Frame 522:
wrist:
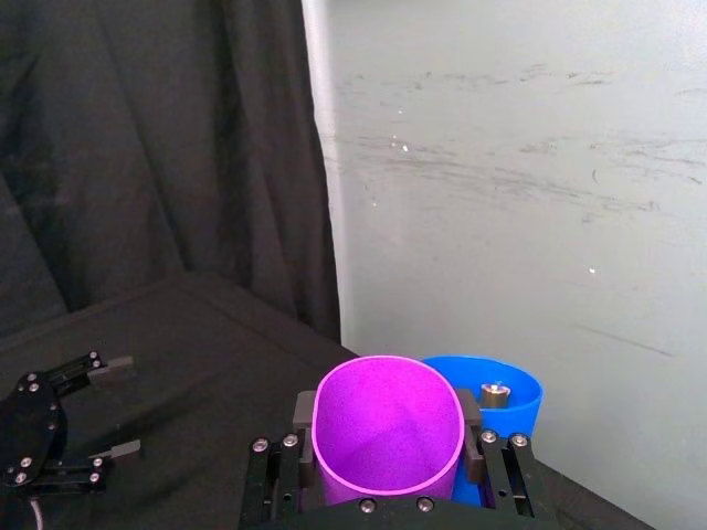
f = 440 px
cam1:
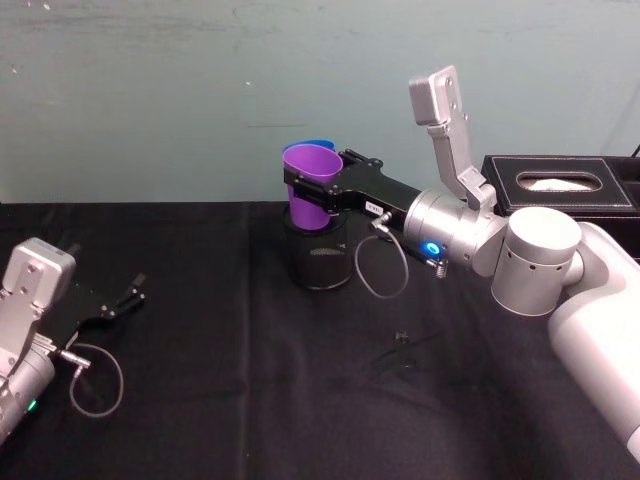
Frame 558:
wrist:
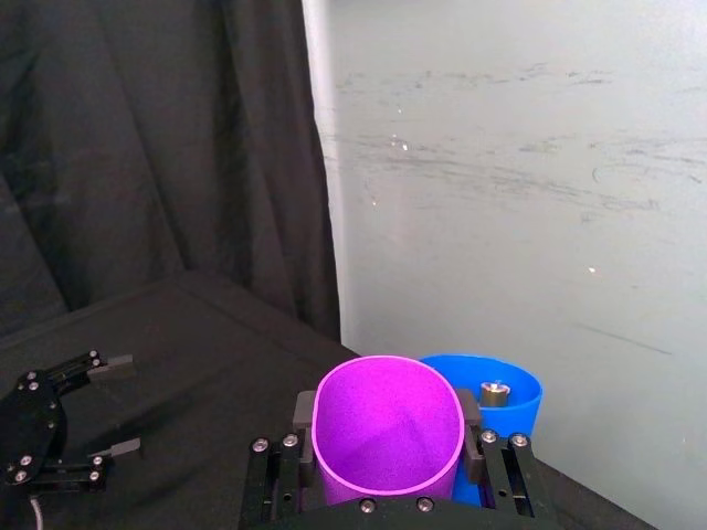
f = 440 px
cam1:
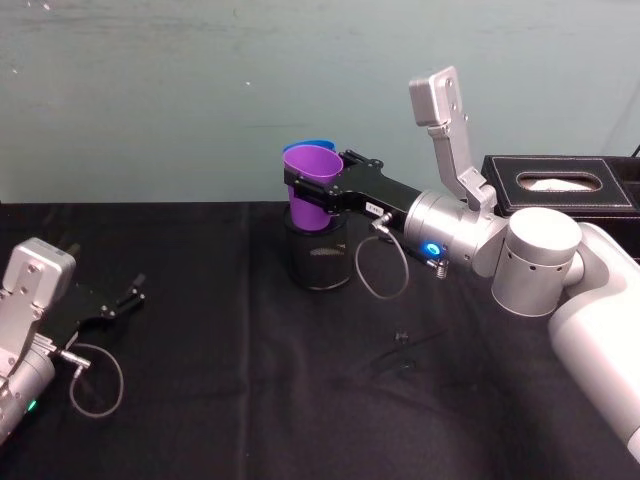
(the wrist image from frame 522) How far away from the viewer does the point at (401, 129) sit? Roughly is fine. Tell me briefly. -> Roughly 729 mm.
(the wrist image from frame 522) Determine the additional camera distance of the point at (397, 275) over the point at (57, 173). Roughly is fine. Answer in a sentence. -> The point at (397, 275) is farther by 232 mm.
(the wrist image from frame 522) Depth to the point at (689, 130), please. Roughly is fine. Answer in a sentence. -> I'd estimate 450 mm.
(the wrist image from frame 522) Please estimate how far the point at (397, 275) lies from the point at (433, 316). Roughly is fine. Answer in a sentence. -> They're about 108 mm apart.
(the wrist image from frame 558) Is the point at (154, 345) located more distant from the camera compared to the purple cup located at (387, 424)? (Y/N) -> Y.
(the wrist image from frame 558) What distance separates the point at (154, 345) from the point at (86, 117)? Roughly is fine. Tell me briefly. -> roughly 354 mm
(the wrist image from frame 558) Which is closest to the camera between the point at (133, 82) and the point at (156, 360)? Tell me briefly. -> Going with the point at (156, 360).
